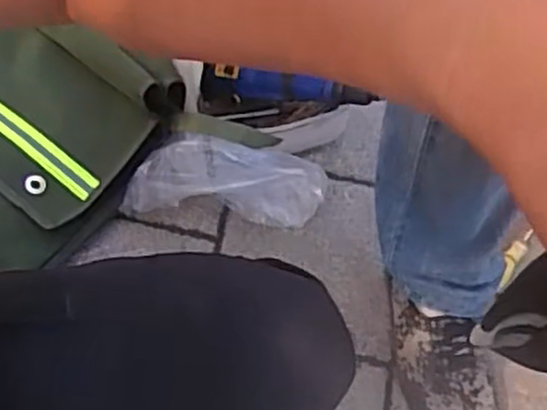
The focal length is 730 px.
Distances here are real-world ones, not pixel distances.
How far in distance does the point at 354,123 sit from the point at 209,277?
0.533m

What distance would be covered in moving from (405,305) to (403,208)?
0.590ft

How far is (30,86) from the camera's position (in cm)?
100.5

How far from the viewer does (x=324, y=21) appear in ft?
0.842

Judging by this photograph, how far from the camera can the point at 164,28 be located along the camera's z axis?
0.302 m

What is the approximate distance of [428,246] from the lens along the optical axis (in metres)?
0.774

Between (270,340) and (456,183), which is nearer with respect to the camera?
(270,340)

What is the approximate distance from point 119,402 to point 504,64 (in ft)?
1.376

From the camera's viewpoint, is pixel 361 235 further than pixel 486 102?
Yes

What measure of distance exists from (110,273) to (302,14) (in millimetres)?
372

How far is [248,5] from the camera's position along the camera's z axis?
10.84 inches

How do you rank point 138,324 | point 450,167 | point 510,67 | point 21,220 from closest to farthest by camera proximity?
1. point 510,67
2. point 138,324
3. point 450,167
4. point 21,220

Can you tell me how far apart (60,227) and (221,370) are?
1.411 feet

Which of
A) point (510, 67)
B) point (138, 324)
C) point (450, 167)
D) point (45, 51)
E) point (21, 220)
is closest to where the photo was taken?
point (510, 67)

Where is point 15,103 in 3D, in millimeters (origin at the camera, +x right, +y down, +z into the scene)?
(-355, -140, 995)

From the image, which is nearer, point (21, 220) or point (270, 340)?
point (270, 340)

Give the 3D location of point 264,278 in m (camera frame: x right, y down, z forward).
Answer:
(-0.008, 0.063, 0.630)

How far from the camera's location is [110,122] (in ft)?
3.106

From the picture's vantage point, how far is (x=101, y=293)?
565mm

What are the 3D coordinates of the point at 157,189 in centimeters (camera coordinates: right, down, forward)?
(-14.8, -1.9, 93.5)

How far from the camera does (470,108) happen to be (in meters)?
0.218

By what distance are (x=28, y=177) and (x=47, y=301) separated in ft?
1.382

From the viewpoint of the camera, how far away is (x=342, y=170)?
104.0 cm
